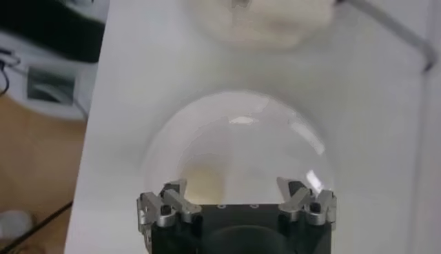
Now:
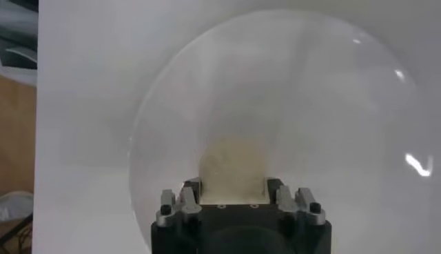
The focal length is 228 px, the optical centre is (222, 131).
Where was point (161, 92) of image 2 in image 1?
[163, 134]
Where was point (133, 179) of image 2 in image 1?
[141, 187]
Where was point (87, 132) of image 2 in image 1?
[114, 156]
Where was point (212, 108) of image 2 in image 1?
[193, 145]
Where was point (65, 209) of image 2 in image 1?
[94, 206]
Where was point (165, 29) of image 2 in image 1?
[168, 97]
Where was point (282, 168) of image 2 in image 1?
[235, 184]
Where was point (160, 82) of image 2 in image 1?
[163, 128]
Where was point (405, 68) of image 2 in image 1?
[310, 127]
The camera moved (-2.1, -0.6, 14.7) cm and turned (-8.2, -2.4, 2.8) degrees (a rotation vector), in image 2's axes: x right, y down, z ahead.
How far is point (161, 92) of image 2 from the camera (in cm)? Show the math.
Match in image 1: (163, 134)
Lens distortion: small
Without the rotation = (163, 134) rotated by (8.2, 2.4, -2.8) degrees = (172, 104)
Parallax in y = 104 - 92 = 12 px
Pixels from centre = 104 - 131 = -27 px
Depth = (focal length · move down - pixels from centre · move ahead) / parallax = (228 · (-0.6) - (-27) · 14.7) / 12 = (-136.8 - (-396.9)) / 12 = 260.1 / 12 = 21.7 cm
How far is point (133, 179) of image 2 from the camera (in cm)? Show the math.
Match in image 1: (141, 187)
Lens distortion: small
Without the rotation = (141, 187) rotated by (8.2, 2.4, -2.8) degrees = (155, 156)
Parallax in y = 156 - 179 = -23 px
Pixels from centre = 156 - 131 = 25 px
Depth = (focal length · move down - pixels from centre · move ahead) / parallax = (228 · (-0.6) - 25 · 14.7) / (-23) = (-136.8 - 367.5) / (-23) = -504.3 / (-23) = 21.9 cm
